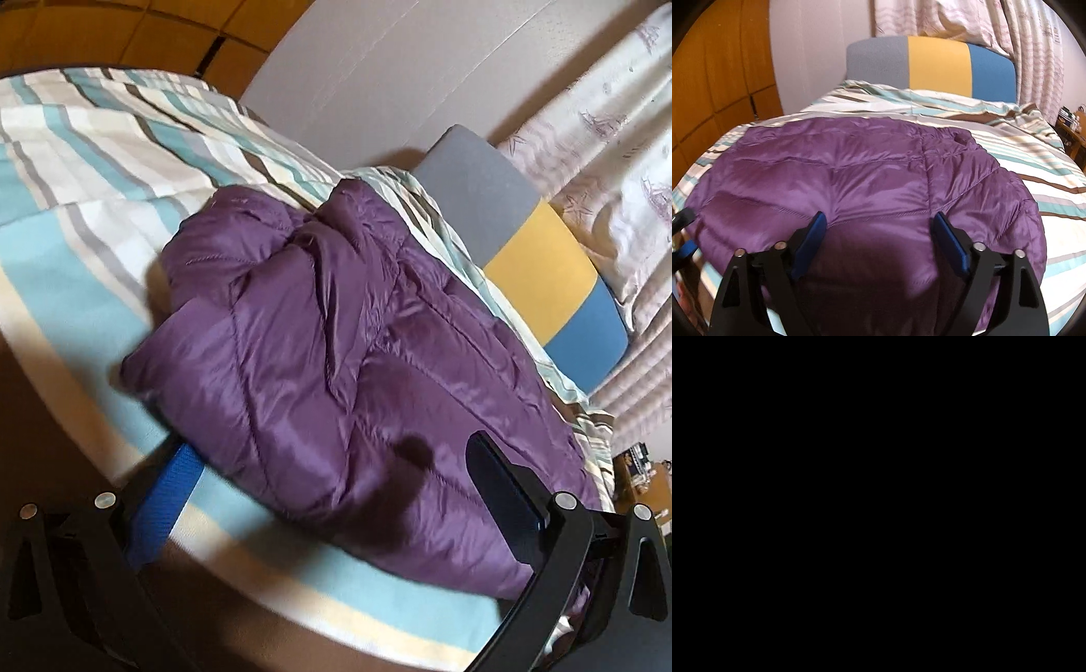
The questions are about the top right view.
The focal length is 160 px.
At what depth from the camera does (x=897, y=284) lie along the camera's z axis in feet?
0.26

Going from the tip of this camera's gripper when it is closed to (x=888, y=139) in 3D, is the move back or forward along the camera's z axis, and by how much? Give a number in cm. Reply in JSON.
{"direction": "forward", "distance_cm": 4.5}

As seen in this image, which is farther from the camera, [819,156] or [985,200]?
[819,156]

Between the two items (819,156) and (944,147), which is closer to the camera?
(819,156)

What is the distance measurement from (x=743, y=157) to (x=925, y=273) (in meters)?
0.22

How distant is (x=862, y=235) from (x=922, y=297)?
0.196ft

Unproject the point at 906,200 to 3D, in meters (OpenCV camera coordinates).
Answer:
(0.021, 0.021, 0.119)

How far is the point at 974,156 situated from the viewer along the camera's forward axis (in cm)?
14.6

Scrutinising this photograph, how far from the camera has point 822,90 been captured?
3.886 ft

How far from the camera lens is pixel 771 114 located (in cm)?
120.8

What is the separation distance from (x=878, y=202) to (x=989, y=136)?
314 mm

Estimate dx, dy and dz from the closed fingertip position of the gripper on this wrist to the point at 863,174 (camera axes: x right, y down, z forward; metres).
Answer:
(-0.015, -0.035, 0.006)

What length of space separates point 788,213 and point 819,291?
66mm

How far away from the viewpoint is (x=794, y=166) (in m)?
0.14

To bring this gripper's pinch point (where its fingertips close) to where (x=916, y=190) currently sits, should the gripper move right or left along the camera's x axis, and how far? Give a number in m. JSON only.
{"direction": "right", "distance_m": 0.029}

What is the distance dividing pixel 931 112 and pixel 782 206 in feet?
1.42

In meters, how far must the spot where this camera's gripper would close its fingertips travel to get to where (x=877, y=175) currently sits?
0.04

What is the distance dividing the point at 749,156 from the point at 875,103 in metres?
0.46

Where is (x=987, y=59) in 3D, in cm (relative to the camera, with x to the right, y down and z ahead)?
(64.1, -67.5, 59.3)

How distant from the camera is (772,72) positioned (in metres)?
1.05

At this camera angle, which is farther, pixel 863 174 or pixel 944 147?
pixel 944 147

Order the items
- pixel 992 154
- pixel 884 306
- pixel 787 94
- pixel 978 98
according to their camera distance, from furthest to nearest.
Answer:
pixel 787 94, pixel 978 98, pixel 992 154, pixel 884 306

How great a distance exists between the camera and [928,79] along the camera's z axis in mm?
723

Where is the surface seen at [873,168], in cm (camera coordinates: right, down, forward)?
(-0.5, -0.4, 13.9)

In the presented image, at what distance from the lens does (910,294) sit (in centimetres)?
7.4

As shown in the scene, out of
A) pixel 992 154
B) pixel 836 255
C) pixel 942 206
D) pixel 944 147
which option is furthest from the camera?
pixel 992 154

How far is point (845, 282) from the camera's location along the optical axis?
80mm
